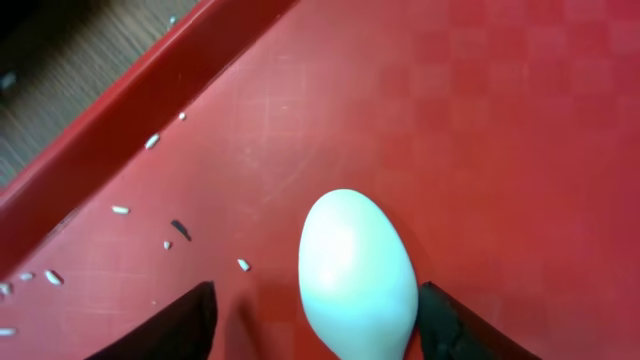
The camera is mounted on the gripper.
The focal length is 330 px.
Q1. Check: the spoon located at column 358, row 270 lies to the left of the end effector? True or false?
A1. false

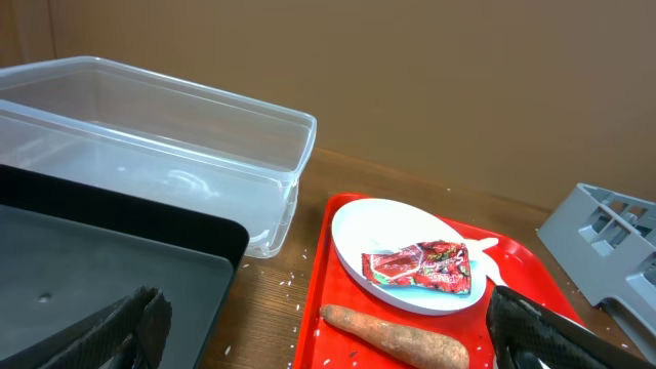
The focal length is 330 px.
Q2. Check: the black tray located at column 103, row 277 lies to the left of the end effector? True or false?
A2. true

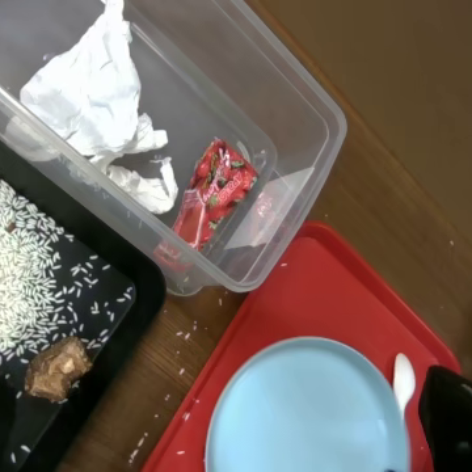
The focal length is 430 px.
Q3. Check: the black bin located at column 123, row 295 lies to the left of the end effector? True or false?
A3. true

